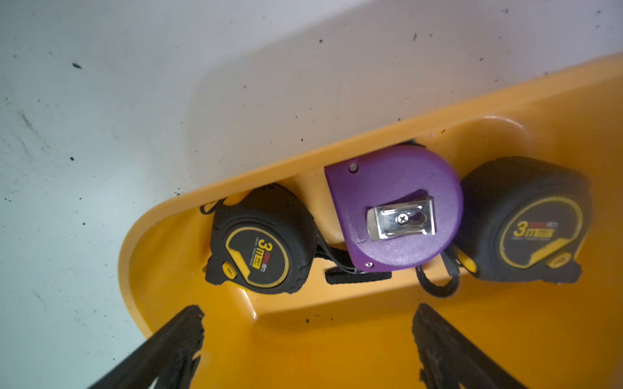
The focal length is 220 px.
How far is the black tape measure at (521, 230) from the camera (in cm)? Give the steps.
Real size ≈ 6.1 cm
Edge pixels: (515, 281), (532, 158)
Size in the image = √((532 - 515)² + (281 - 158)²) = 124 px
Distance = focal length × real size / size in the image = 220 × 6.1 / 124 = 10.8 cm
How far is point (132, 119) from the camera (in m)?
0.142
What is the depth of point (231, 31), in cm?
12.2
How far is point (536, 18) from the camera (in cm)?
11.1
